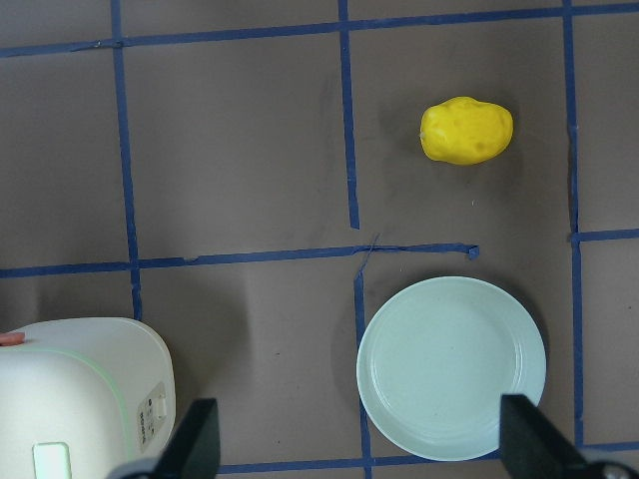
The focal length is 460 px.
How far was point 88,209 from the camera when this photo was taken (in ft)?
1.682

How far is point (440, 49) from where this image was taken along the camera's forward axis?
496 mm

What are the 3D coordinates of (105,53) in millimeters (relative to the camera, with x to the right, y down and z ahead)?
(-235, -202, 502)

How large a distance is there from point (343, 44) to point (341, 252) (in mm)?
225

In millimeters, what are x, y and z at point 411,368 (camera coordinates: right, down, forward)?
(99, 142, 509)

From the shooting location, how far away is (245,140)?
506 millimetres

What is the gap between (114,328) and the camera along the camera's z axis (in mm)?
454

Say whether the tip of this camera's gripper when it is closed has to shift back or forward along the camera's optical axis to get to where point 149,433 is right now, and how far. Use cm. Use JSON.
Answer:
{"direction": "forward", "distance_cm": 25.3}

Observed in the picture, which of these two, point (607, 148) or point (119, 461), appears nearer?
point (119, 461)

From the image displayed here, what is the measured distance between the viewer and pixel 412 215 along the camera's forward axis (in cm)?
50.8

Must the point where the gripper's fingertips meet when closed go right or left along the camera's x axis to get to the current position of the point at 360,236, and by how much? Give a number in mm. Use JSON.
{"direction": "right", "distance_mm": 31}

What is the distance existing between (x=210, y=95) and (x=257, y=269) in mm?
197

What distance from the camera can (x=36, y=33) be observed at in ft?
1.649

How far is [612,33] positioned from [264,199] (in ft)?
1.358

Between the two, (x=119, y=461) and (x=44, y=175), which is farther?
(x=44, y=175)

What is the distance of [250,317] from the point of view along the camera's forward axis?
1.695 feet

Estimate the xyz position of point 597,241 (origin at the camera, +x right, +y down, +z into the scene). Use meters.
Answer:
(0.301, 0.003, 0.505)

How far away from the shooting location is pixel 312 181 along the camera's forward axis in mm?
507

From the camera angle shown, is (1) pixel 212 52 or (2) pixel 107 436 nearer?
(2) pixel 107 436

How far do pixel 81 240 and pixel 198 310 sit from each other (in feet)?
0.495

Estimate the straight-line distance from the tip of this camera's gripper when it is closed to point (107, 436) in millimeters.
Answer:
269

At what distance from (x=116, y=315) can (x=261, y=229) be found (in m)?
0.190

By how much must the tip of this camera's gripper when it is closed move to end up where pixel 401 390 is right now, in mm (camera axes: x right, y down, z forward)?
(76, 108, 350)

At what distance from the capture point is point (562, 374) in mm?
514

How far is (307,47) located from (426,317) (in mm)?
319
